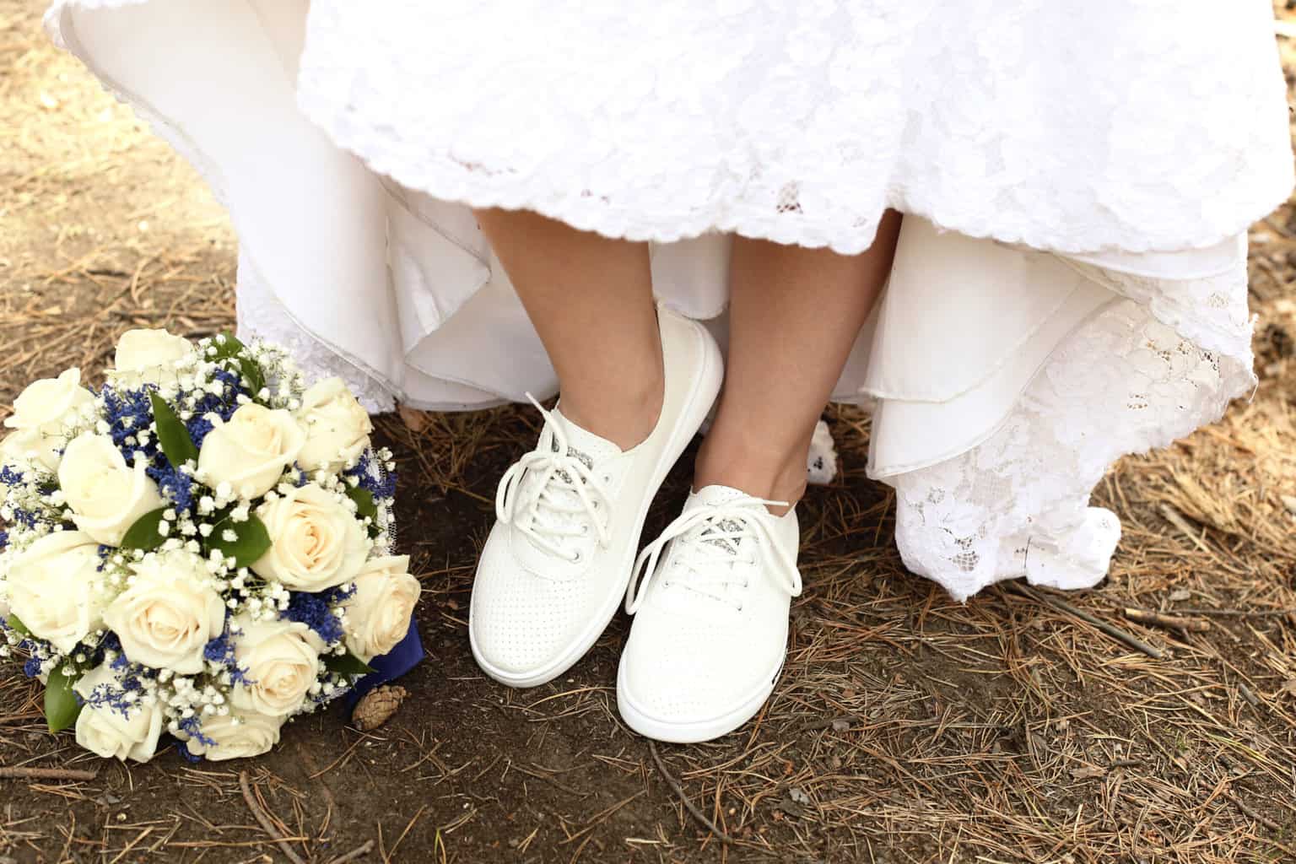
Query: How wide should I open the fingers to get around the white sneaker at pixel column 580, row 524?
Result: 87 millimeters
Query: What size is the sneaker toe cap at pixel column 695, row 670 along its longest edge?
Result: 88 millimeters
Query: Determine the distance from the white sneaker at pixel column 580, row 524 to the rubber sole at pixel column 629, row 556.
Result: 40 millimeters
